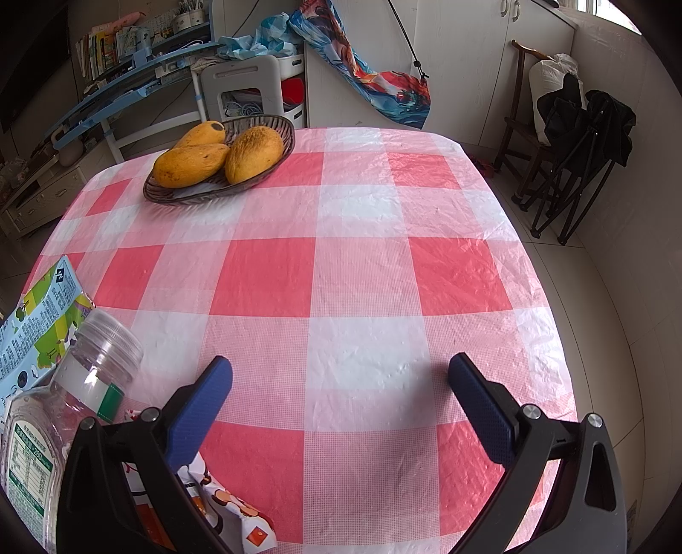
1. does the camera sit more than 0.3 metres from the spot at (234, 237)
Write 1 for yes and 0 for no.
0
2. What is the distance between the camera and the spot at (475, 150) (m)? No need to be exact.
1.00 metres
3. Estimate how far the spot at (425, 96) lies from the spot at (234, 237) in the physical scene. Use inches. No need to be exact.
39 inches
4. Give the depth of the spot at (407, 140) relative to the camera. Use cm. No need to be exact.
23 centimetres
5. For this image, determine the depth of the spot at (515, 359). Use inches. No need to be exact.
4 inches
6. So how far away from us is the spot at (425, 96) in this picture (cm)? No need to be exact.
76 centimetres
